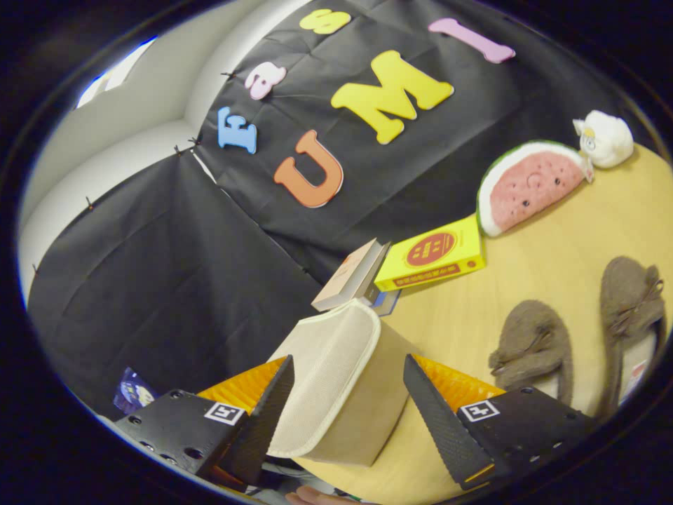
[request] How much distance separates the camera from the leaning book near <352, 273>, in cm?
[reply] 63.0 centimetres
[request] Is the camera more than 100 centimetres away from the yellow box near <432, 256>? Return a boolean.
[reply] False
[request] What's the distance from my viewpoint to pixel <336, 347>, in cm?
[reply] 23.2 centimetres
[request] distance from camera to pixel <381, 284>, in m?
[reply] 0.547 metres
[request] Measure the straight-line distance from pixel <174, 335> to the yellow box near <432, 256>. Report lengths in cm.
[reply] 119.9 centimetres
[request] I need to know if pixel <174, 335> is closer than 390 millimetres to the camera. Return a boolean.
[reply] False
